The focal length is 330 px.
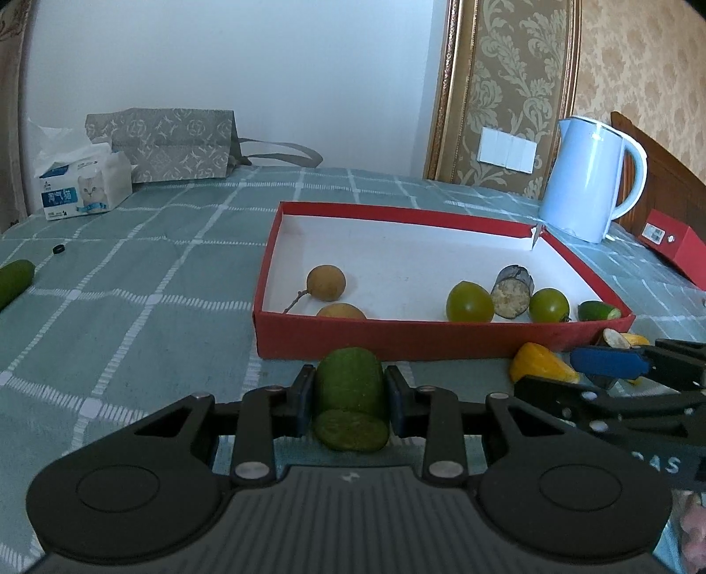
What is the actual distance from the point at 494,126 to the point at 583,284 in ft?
1.868

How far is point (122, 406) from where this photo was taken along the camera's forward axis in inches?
5.38

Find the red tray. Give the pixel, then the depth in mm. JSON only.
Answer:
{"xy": [397, 340], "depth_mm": 183}

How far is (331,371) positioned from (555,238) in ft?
1.117

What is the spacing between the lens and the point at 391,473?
0.198ft

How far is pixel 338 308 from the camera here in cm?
19.2

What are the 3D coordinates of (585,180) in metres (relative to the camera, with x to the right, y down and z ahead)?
(0.431, -0.209, 0.469)

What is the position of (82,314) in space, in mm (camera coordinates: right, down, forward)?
(-203, 15, 189)

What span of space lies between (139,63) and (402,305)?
889mm

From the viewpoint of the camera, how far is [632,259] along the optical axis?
18.77 inches

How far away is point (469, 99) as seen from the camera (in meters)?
0.641

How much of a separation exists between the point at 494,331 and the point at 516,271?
89mm

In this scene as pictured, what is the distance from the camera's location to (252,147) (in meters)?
0.622

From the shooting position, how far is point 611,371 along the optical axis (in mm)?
155

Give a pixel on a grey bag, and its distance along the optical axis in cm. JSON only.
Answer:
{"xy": [163, 141], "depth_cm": 43.6}

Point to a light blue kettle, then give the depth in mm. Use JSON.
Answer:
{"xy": [589, 186], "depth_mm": 468}

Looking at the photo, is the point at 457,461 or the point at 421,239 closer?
the point at 457,461

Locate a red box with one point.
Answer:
(673,240)

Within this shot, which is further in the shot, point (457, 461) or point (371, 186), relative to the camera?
point (371, 186)

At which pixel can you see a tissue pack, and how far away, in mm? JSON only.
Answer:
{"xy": [84, 186], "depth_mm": 322}

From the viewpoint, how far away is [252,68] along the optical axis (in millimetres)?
628

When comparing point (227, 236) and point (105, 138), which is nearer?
point (227, 236)
